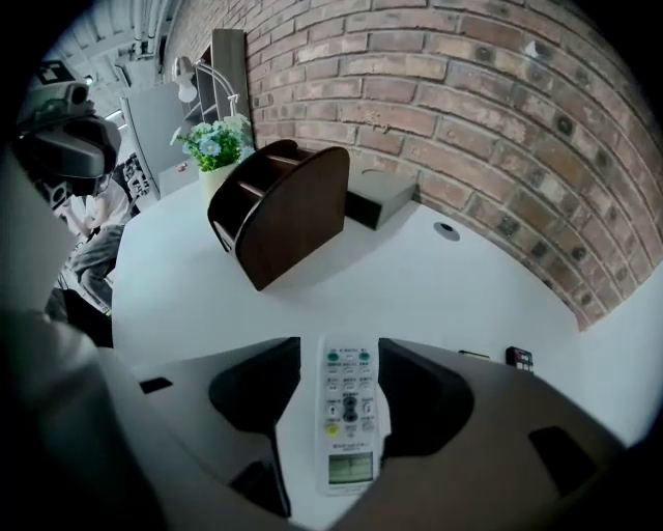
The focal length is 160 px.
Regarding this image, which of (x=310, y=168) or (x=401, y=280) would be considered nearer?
(x=310, y=168)

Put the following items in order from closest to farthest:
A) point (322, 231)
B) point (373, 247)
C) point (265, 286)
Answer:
point (265, 286), point (322, 231), point (373, 247)

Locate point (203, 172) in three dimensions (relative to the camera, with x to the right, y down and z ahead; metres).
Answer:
(-0.283, -0.197, 0.248)

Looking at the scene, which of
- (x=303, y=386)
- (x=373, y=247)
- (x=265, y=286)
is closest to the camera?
(x=303, y=386)

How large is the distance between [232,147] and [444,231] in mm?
449

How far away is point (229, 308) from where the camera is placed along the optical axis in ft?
0.528

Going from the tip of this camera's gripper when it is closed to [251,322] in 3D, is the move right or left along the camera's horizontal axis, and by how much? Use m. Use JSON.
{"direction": "left", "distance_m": 0.085}

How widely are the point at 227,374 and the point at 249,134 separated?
860 millimetres

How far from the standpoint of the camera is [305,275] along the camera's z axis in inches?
7.65

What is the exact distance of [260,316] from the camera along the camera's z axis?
0.517 feet

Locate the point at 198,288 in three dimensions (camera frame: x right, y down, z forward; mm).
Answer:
(-188, 33, 173)

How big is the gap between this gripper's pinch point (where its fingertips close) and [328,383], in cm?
5.5

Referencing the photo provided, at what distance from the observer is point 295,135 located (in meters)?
0.433

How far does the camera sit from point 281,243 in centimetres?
16.1

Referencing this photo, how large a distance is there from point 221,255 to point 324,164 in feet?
0.652

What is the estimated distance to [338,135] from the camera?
14.04 inches

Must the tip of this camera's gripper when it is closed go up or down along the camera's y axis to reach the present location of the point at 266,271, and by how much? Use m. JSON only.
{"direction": "up", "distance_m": 0.046}

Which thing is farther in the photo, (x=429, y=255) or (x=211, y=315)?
(x=429, y=255)

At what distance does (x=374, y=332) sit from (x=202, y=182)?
43.9cm

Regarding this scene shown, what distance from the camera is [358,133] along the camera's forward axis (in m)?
0.322

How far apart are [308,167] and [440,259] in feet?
0.752

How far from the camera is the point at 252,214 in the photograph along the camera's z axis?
12.0 cm

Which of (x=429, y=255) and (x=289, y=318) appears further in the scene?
(x=429, y=255)

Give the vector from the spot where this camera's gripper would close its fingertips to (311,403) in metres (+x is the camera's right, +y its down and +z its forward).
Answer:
(-0.014, 0.068, 0.002)

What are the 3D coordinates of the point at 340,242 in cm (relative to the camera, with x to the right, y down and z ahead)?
(0.7, -3.4, 23.5)

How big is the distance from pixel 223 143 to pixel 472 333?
0.498 meters

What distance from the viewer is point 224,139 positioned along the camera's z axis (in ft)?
0.689
